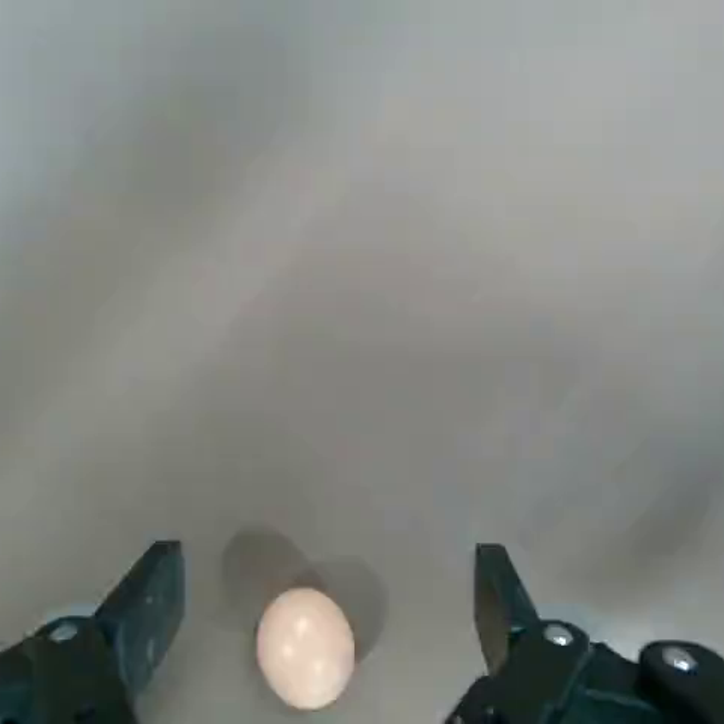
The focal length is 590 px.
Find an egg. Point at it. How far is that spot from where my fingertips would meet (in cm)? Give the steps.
Where the fingertips would meet: at (332, 560), depth ~ 15.6 cm
Egg: at (305, 637), depth ~ 24.7 cm
Forward = object depth - fingertip depth = 24.7 - 15.6 = 9.1 cm
Right of the fingertips ~ -1.6 cm
Down from the fingertips ~ 6.3 cm
Straight-line distance = sqrt(forward**2 + right**2 + down**2) = sqrt(9.1**2 + (-1.6)**2 + 6.3**2) = 11.2 cm
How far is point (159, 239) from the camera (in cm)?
24.3
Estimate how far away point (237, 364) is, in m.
0.255
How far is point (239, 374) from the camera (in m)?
0.256
